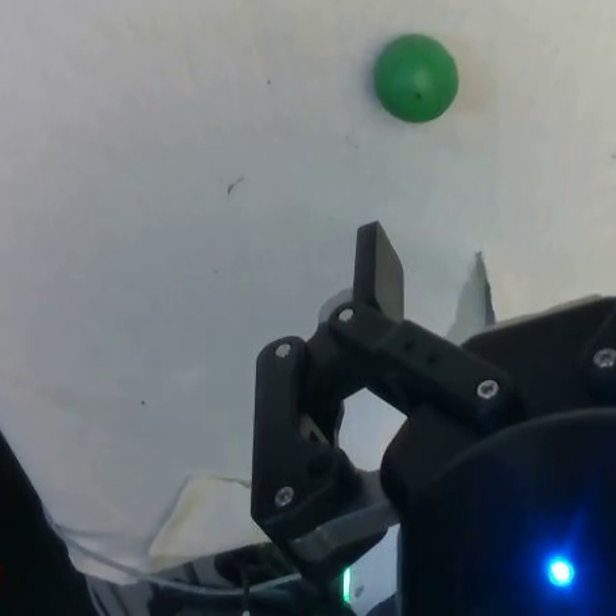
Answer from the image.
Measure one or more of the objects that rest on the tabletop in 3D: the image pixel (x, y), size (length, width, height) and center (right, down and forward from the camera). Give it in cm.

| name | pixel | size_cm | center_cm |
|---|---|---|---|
| green ball | [415, 78] | [4.0, 3.7, 3.9] | [5.6, -12.3, 41.8] |

